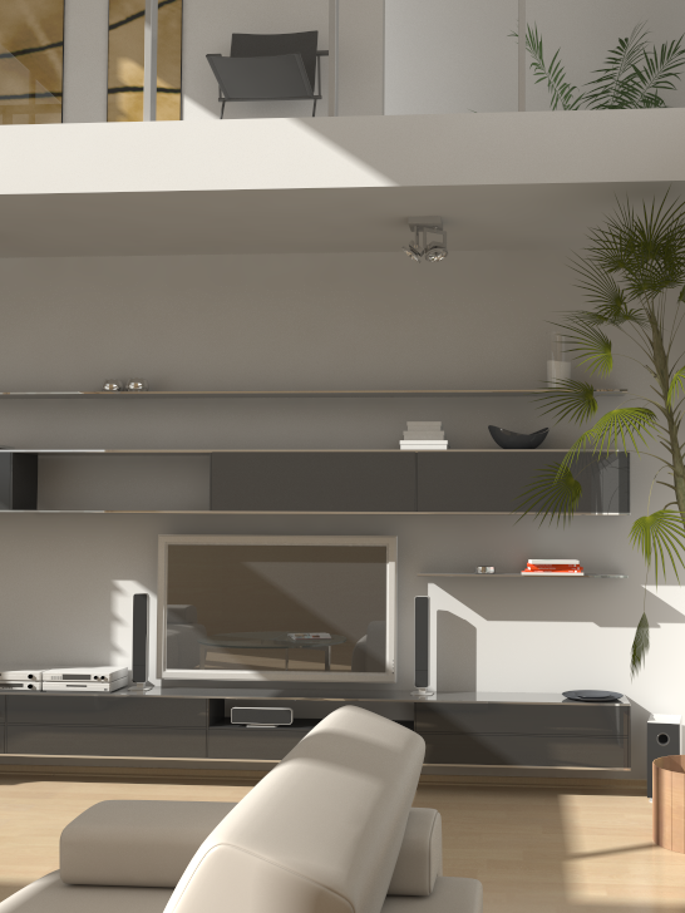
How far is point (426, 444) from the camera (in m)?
5.502
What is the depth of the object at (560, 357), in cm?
552.4
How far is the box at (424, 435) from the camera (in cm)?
552.8
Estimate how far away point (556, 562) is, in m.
5.448
